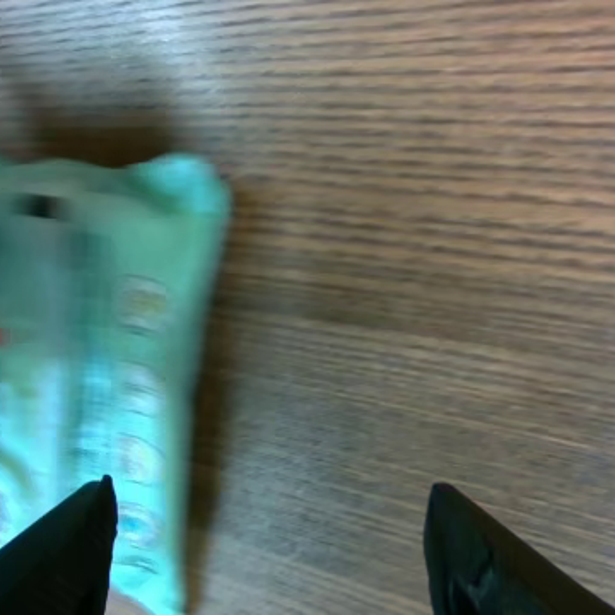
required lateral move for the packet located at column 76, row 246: left
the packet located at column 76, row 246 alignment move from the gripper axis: 4.3 centimetres to the left, then 3.2 centimetres up
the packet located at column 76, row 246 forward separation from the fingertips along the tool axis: 4.5 centimetres
